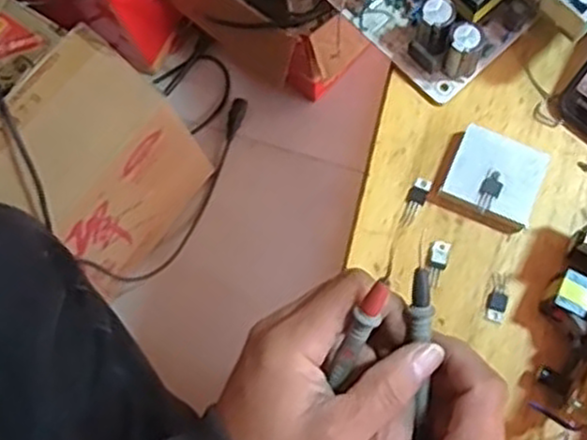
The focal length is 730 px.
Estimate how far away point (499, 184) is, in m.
0.43
